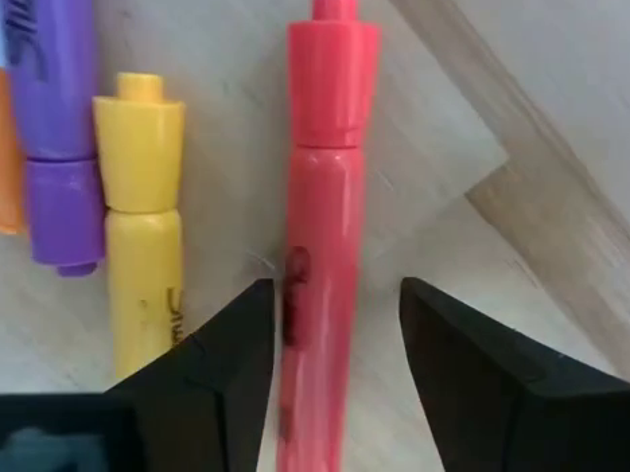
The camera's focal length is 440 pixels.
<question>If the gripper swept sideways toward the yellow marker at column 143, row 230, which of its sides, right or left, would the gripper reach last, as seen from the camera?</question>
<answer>left</answer>
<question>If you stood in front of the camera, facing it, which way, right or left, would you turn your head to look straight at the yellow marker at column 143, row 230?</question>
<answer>right</answer>
